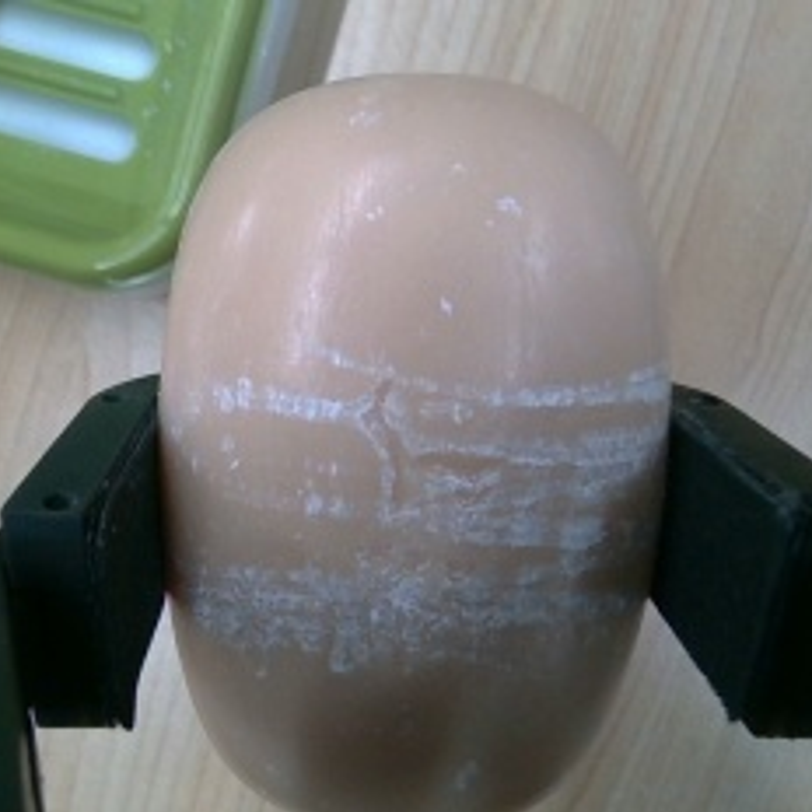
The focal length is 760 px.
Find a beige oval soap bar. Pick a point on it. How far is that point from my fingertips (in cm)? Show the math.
Where the fingertips would meet: pixel (391, 463), depth ≈ 11.2 cm
Beige oval soap bar: pixel (418, 365), depth ≈ 7.4 cm
Forward = object depth − fingertip depth = 7.4 − 11.2 = -3.8 cm
Right of the fingertips ≈ -0.1 cm
Down from the fingertips ≈ -1.2 cm
Total distance = √(forward² + right² + down²) = √((-3.8)² + (-0.1)² + (-1.2)²) = 4.0 cm
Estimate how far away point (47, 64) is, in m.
0.16
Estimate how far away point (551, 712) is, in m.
0.08
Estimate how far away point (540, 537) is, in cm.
7.8
